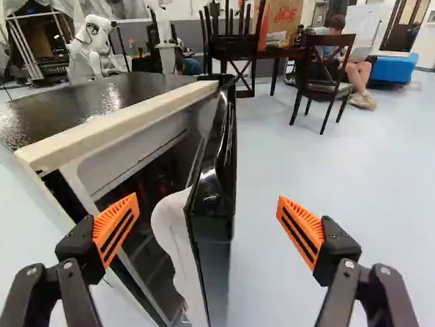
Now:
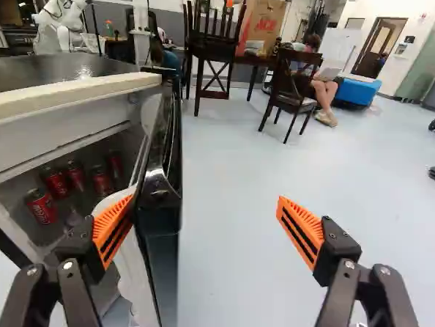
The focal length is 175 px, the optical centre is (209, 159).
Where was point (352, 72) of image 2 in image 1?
[381, 48]
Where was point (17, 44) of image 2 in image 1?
[50, 74]
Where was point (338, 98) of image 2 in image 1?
[373, 78]
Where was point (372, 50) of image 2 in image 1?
[400, 21]
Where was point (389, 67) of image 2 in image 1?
[424, 37]
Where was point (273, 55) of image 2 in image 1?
[296, 44]
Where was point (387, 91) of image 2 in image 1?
[424, 63]
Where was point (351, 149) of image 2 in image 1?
[399, 132]
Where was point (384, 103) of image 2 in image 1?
[425, 77]
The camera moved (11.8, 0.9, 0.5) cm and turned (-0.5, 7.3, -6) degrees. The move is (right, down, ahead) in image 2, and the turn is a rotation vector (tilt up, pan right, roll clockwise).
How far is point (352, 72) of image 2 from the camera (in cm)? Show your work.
Same point in image 1: (381, 48)
Lens distortion: too large to triangulate
Depth: about 568.3 cm
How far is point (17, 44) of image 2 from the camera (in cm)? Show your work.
Same point in image 1: (50, 74)
Lens distortion: too large to triangulate
Depth: about 386.8 cm
